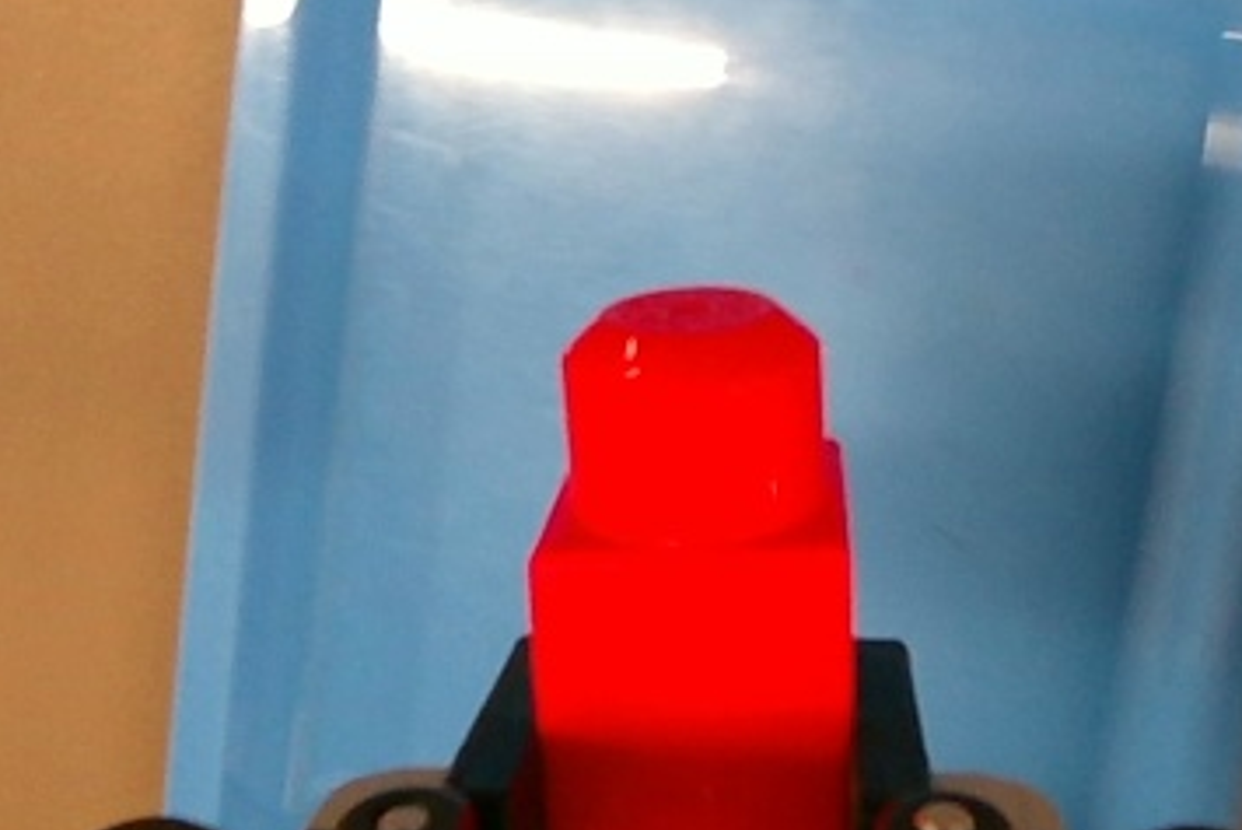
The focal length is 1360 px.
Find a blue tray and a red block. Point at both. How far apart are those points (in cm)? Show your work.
Blue tray: pixel (1016, 103), depth ≈ 33.9 cm
Red block: pixel (690, 565), depth ≈ 12.9 cm
Gap in the image plane ≈ 9.4 cm
Depth gap = 33.9 − 12.9 = 21.0 cm
Distance = √(gap in the image plane² + depth gap²) = √(9.4² + 21.0²) = 23.0 cm
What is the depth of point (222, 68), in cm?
34.8
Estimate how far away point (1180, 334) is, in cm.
34.3
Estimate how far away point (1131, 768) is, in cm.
34.7
